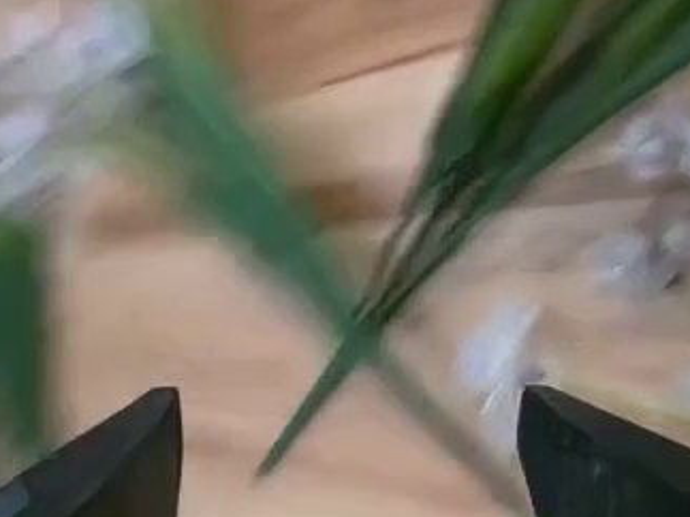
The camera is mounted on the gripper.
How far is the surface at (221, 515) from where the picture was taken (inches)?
Somewhere near 12.4 in.
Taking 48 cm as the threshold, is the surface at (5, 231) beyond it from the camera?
nope
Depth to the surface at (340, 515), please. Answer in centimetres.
Depth: 26.6 cm.
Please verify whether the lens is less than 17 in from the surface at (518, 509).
yep
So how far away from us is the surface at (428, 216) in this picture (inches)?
Maybe 8.2 in.
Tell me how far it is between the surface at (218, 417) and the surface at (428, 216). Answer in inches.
That's roughly 5.6 in.
